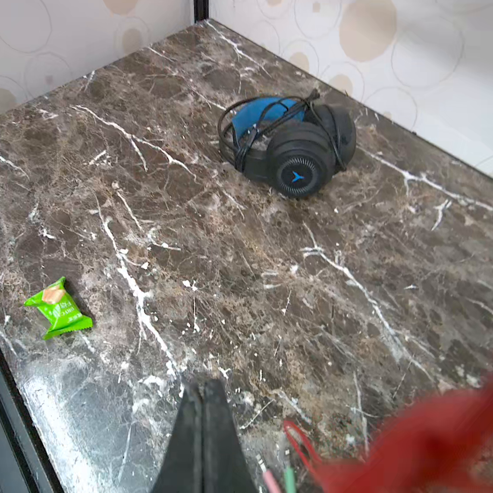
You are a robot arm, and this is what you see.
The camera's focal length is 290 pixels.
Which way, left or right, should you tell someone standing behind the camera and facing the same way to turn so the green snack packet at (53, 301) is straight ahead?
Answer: Left.
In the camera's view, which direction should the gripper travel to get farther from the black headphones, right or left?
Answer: Left.
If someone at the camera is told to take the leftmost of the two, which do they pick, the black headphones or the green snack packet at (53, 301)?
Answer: The green snack packet.
